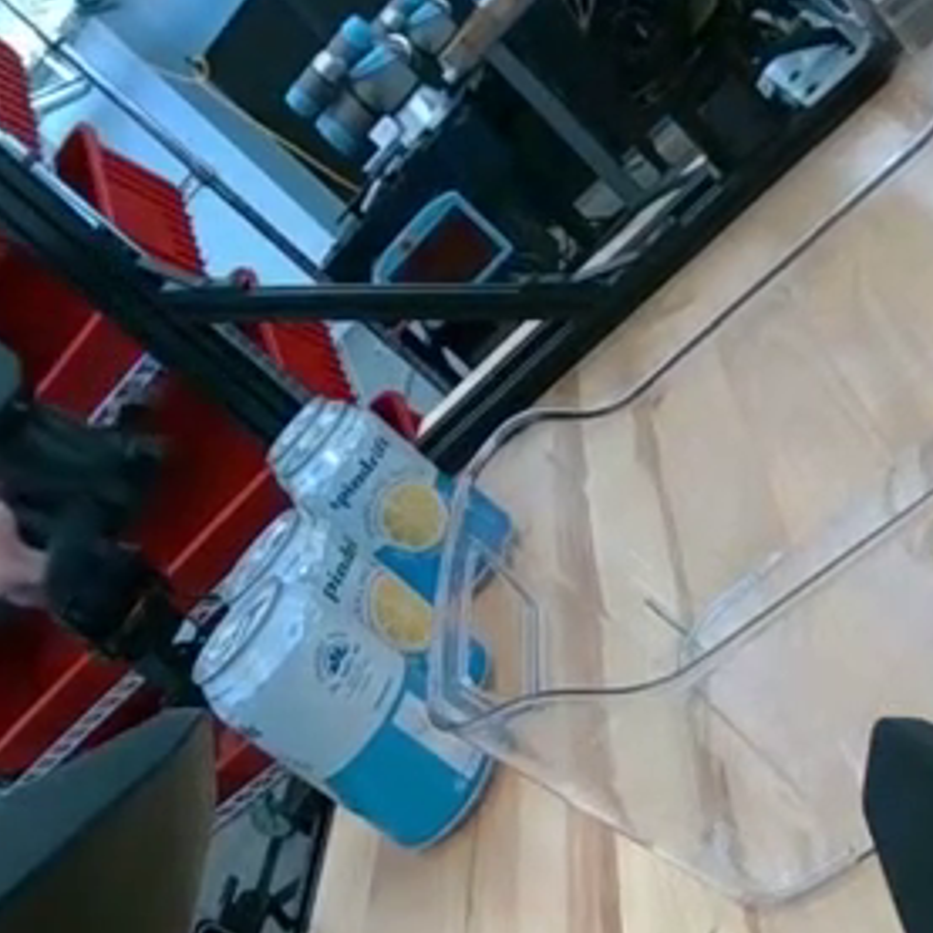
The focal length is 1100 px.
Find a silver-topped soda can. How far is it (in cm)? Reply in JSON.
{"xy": [298, 675], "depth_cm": 42.5}
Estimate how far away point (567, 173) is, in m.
3.326
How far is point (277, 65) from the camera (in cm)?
331.2
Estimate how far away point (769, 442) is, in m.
0.461
